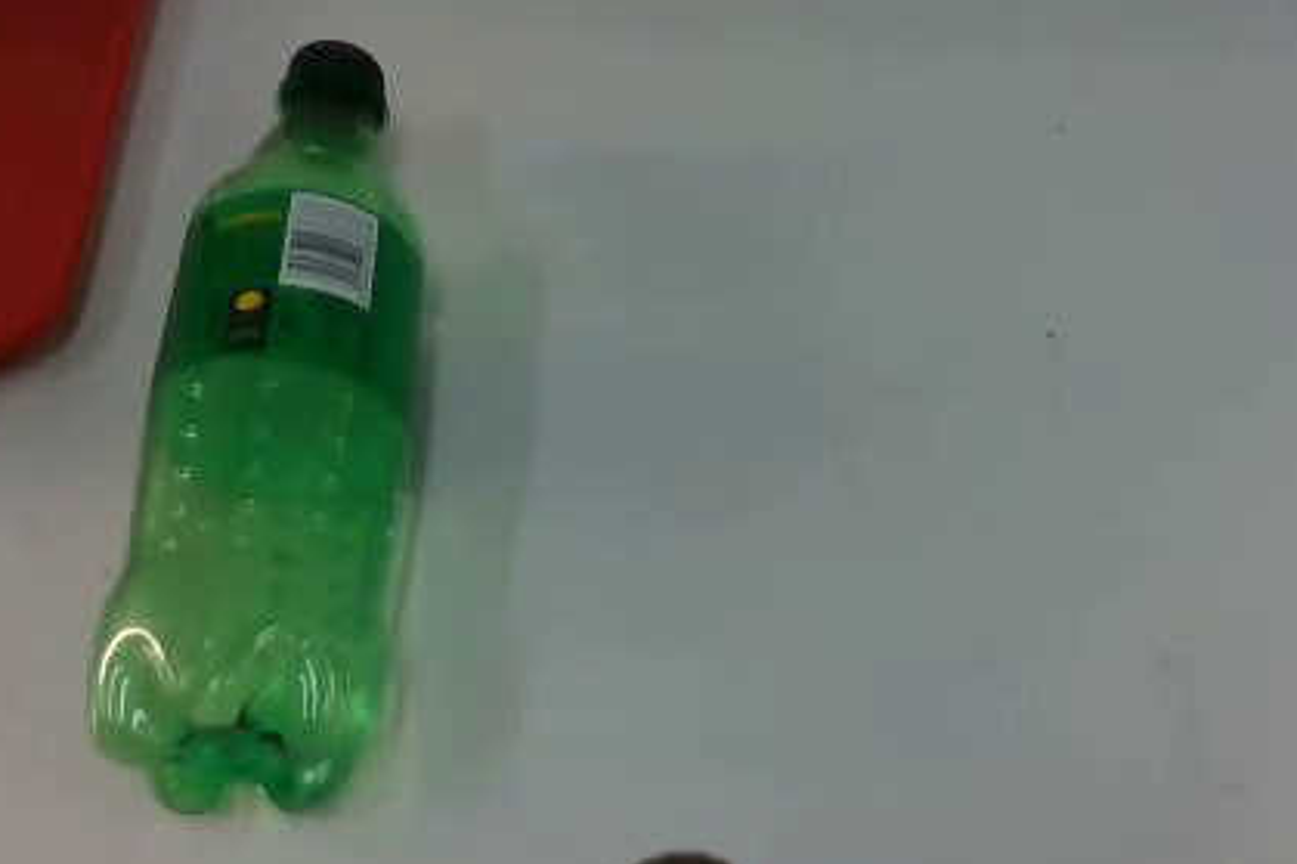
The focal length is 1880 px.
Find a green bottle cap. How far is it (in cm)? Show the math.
Pixel: (338, 72)
Edges: (289, 71), (383, 89)
Span in the image = sqrt((383 - 289)^2 + (89 - 71)^2) = 96 px
Actual span ≈ 2.7 cm
Depth = focal length * actual span / span in the image = 1880 * 2.7 / 96 = 52.9 cm
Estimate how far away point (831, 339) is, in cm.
53.5
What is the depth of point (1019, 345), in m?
0.530
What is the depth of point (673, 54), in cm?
62.0
